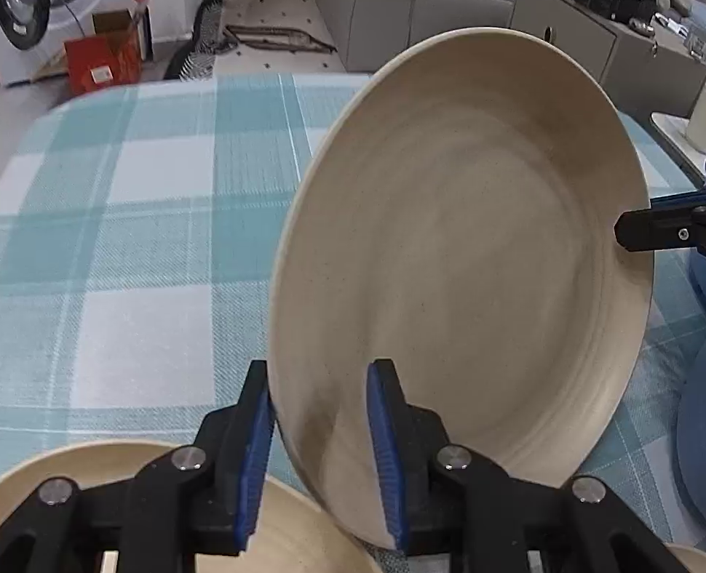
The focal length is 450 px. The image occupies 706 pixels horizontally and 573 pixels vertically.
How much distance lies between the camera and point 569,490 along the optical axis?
6.9cm

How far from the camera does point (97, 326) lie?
0.216 m

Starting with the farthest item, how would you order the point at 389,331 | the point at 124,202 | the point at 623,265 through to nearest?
the point at 124,202 → the point at 623,265 → the point at 389,331

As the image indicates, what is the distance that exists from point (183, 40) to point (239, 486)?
1608 millimetres

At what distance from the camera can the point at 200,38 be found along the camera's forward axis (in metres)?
1.384

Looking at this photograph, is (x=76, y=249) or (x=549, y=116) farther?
(x=76, y=249)

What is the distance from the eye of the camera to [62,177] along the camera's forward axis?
0.283 metres

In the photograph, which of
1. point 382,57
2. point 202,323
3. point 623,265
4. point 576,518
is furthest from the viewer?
point 382,57

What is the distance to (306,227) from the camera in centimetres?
11.7

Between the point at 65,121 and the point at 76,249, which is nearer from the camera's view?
the point at 76,249

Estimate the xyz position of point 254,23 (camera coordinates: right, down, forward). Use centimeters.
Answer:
(-39.7, -108.7, 158.5)

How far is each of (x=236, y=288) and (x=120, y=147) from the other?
0.178 meters

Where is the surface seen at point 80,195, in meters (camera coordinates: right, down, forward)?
(-0.196, -0.064, 0.273)

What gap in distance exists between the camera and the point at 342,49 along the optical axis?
1.311m

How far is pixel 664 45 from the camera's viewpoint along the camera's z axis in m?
0.691

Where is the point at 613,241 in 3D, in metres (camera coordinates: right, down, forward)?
(0.128, -0.020, 0.192)

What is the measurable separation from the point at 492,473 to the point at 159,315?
202 millimetres

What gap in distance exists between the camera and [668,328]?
0.267 meters

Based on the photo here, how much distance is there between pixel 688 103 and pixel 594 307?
1.044 metres

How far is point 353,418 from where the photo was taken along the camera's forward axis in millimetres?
136

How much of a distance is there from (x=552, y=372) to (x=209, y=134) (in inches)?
11.75

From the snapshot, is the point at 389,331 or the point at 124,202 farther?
the point at 124,202

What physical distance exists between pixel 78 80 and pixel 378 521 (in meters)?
1.378
